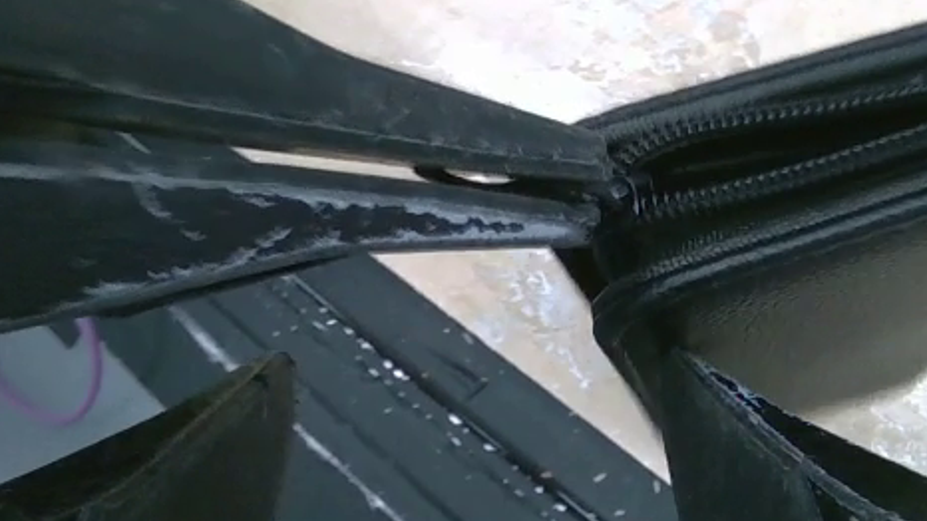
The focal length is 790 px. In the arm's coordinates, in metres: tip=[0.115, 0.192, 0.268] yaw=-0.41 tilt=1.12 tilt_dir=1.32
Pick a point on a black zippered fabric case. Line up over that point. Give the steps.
Black zippered fabric case: pixel (830, 213)
Spot straight below the gripper: (473, 368)
Error right in the picture ≈ 0.061 m
Error up in the picture ≈ 0.017 m
Picture right, in the arm's axes = (cos(yaw), sin(yaw)) = (cos(-0.41), sin(-0.41)) = (0.917, -0.399)
Picture up, in the arm's axes = (-sin(yaw), cos(yaw)) = (0.399, 0.917)
Move = error right × picture right + error up × picture up = 0.061 × (0.917, -0.399) + 0.017 × (0.399, 0.917) = (0.063, -0.009) m
Goal = tip + move = (0.115, 0.192) + (0.063, -0.009) = (0.178, 0.183) m
Distance to move = √(0.063² + (-0.009)²) = 0.064 m
Lined up before the move (within 0.02 m)? 0.064 ≥ 0.02, so no
